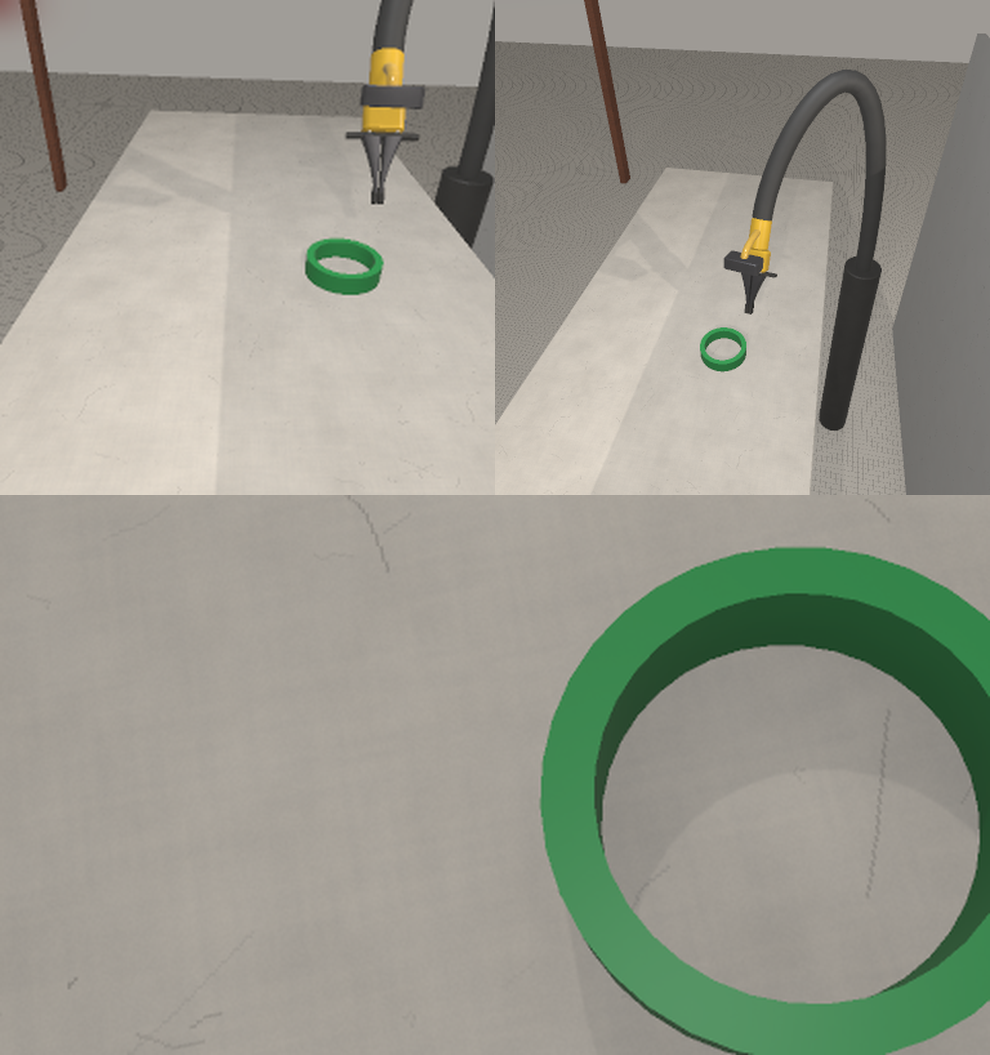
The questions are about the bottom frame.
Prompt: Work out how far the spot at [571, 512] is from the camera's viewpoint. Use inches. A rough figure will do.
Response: 9 inches

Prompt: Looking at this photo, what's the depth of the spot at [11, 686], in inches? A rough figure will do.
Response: 9 inches

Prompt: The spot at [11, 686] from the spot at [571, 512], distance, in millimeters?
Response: 126 millimeters

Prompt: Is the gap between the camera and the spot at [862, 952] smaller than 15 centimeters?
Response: no

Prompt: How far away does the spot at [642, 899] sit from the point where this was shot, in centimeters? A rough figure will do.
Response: 20 centimeters

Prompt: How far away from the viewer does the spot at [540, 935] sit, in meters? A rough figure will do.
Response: 0.20 meters

